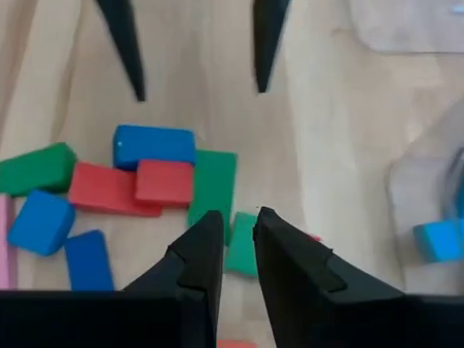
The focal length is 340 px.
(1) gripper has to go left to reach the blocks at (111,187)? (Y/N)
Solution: Y
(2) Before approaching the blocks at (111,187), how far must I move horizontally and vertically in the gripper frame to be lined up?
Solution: 79 mm to the left and 42 mm down
